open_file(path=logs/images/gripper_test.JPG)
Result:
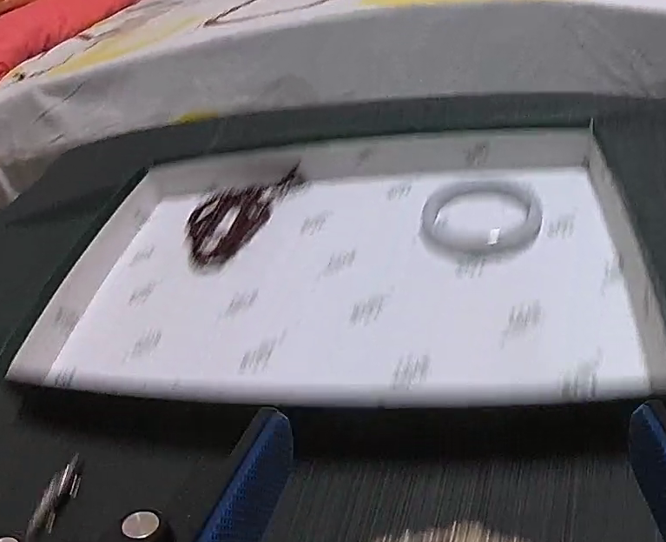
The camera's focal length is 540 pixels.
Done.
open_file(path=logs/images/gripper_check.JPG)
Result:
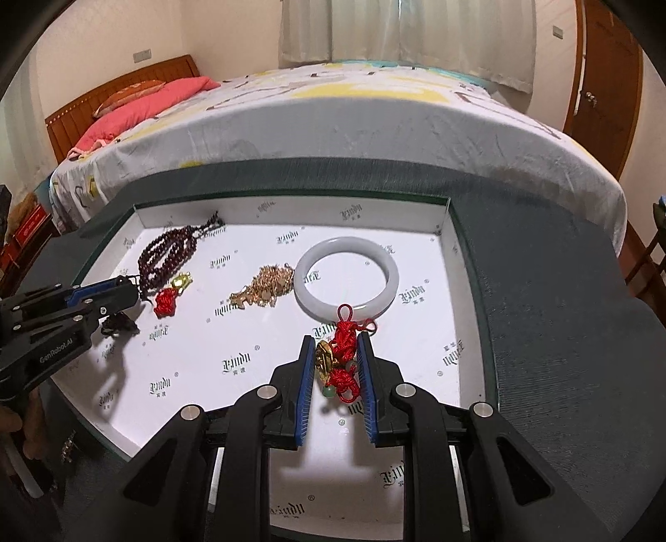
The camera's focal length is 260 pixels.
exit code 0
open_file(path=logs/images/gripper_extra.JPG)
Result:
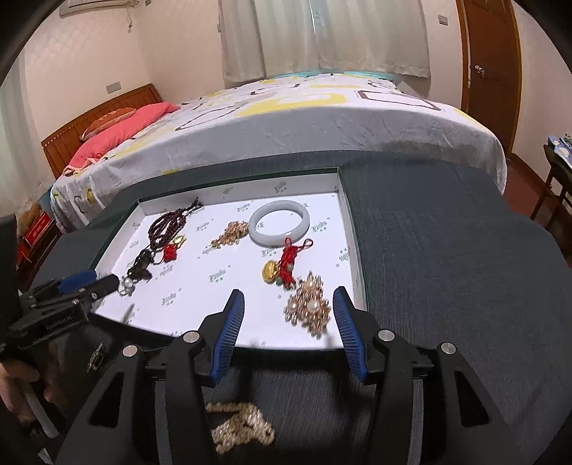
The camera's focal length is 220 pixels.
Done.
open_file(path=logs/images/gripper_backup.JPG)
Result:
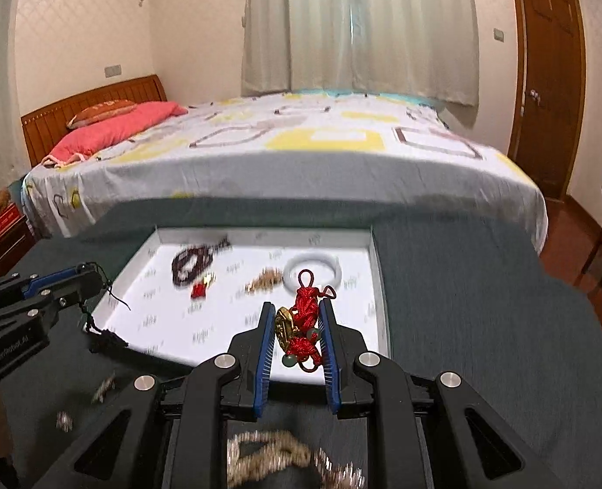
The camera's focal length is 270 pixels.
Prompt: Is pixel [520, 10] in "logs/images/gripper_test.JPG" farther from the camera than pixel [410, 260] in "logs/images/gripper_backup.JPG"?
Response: Yes.

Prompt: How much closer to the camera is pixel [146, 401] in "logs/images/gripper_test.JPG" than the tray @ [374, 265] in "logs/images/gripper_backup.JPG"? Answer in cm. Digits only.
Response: 8.7

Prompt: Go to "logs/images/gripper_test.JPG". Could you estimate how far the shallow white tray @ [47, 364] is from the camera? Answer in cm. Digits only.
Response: 28.3

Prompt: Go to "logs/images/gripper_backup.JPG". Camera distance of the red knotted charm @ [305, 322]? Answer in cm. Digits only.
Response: 11.4

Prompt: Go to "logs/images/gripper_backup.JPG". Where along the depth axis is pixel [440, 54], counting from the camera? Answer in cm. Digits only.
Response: 121.5

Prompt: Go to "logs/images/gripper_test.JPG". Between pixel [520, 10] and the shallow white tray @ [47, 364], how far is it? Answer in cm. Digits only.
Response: 47.2

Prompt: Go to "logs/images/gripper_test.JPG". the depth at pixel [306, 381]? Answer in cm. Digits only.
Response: 23.6

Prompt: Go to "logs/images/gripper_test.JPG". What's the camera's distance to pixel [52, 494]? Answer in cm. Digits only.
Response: 20.9

